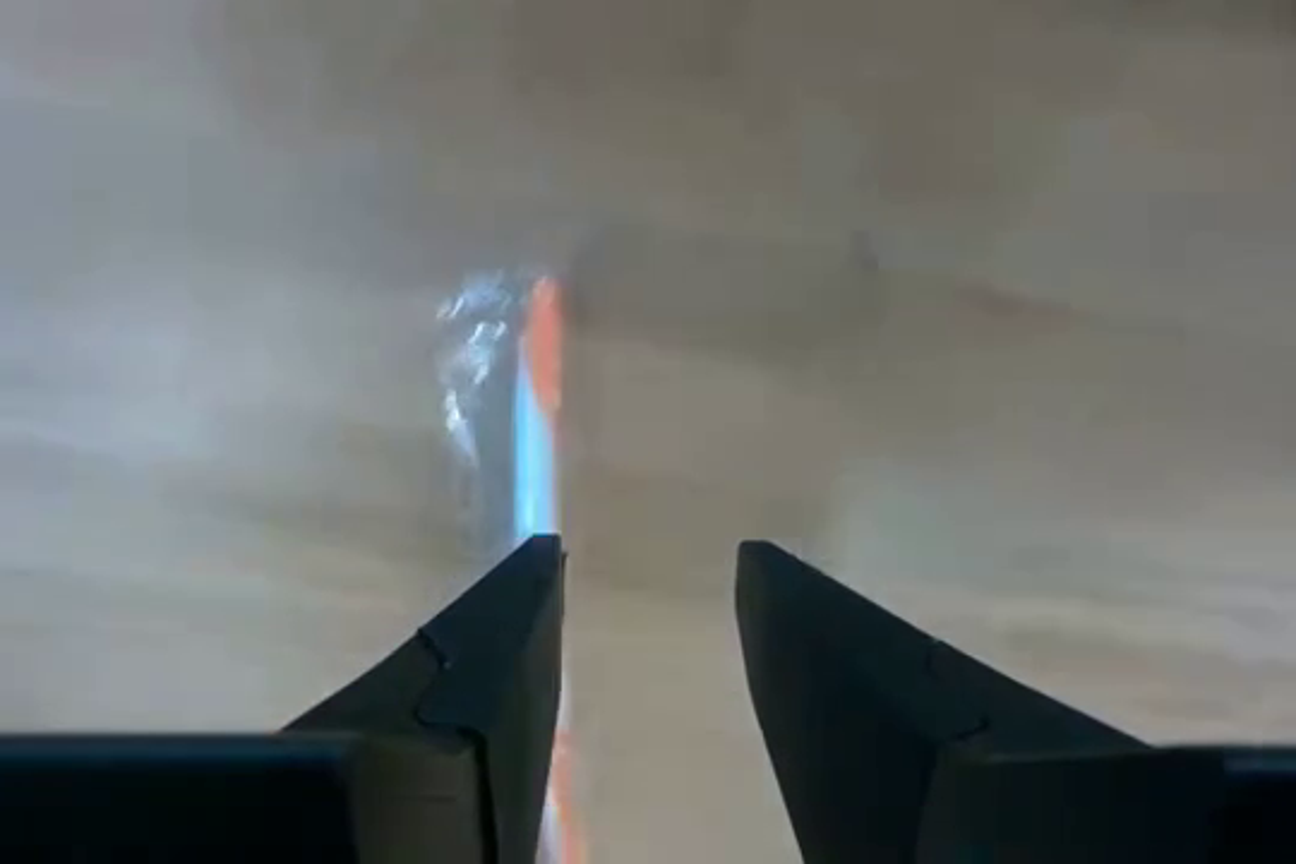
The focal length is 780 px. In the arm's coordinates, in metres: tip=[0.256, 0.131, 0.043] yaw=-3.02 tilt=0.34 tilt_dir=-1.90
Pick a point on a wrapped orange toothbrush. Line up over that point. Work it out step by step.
Wrapped orange toothbrush: pixel (541, 411)
Spot straight below the gripper: (598, 527)
Offset right in the picture ≈ -0.010 m
Offset up in the picture ≈ 0.021 m
Picture right, in the arm's axes = (cos(yaw), sin(yaw)) = (cos(-3.02), sin(-3.02)) = (-0.993, -0.121)
Picture up, in the arm's axes = (-sin(yaw), cos(yaw)) = (0.121, -0.993)
Move = offset right * picture right + offset up * picture up = -0.010 * (-0.993, -0.121) + 0.021 * (0.121, -0.993) = (0.012, -0.020) m
Target = tip + move = (0.256, 0.131) + (0.012, -0.020) = (0.268, 0.111) m
Length of the move = sqrt(0.012^2 + (-0.020)^2) = 0.023 m
Lined up already (within 0.02 m)? 0.023 >= 0.02, so no
